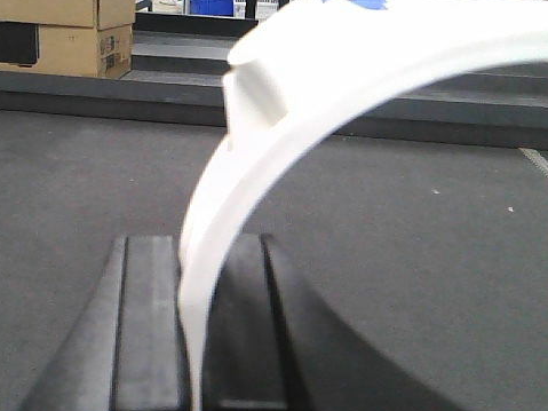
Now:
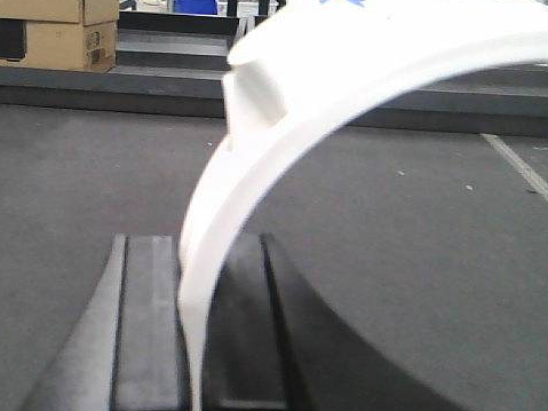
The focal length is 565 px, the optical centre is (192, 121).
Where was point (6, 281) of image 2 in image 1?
[11, 308]
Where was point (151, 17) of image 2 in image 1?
[168, 19]
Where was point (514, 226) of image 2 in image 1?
out of view
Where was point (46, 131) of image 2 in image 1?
[57, 140]
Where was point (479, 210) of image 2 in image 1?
[522, 234]
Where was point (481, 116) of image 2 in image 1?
[518, 129]
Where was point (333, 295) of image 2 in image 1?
[366, 332]
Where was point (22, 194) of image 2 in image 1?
[31, 209]
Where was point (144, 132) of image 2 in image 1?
[160, 142]
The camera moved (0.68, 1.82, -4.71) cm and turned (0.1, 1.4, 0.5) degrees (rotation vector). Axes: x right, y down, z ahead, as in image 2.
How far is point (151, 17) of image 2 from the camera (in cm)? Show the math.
In image 1: (168, 19)
Lens distortion: small
Without the rotation = (168, 19) rotated by (-0.1, -1.4, -0.5) degrees = (153, 20)
Parallax in y = 20 − 17 = 3 px, too small to triangulate
Depth ≈ 175.1 cm
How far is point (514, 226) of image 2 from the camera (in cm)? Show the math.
In image 1: out of view, so can't triangulate
Depth ≈ 72.5 cm
